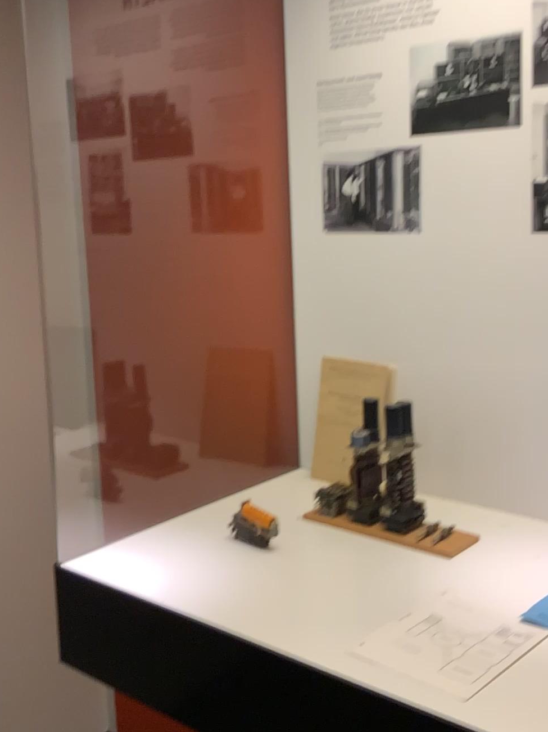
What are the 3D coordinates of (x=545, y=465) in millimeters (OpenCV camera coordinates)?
(420, 152, 1432)

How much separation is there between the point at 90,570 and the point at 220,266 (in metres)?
0.77

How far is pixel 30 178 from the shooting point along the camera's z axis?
2.05 metres

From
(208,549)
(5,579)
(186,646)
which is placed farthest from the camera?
(5,579)

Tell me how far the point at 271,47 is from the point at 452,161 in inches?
18.3

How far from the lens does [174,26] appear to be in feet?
6.03

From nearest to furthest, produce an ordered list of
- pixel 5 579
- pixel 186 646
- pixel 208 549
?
pixel 186 646, pixel 208 549, pixel 5 579

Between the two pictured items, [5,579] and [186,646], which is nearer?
[186,646]

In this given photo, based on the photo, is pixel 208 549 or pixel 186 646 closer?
pixel 186 646

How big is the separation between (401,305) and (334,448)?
295 mm

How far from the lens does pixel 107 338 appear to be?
2.14 meters

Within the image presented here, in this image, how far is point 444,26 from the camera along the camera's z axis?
4.64 feet

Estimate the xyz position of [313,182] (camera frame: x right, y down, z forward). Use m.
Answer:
(0.07, -0.33, 1.62)

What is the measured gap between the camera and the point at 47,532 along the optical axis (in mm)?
2204

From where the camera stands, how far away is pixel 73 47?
203cm

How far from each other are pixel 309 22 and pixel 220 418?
83cm

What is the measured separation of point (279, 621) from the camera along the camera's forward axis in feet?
3.81

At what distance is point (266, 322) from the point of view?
5.98ft

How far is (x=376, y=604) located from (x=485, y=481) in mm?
403

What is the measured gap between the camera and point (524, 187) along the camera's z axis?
54.4 inches

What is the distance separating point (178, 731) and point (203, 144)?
1386 millimetres

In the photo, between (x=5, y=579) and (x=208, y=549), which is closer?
(x=208, y=549)

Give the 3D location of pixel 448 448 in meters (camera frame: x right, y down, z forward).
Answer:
(0.29, 0.14, 1.54)
